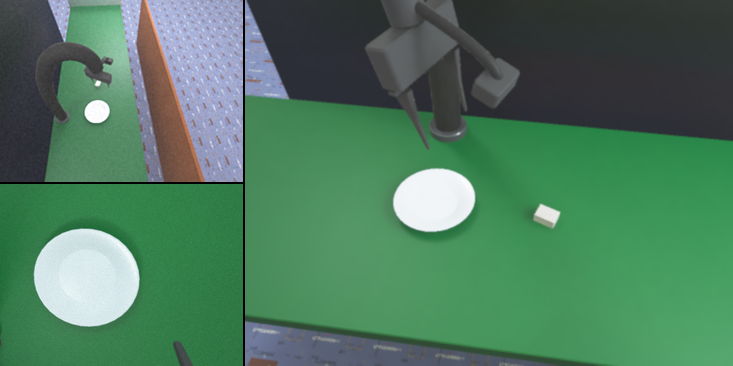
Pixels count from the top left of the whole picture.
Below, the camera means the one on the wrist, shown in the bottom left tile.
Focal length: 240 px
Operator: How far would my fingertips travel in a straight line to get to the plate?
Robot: 10.1 inches
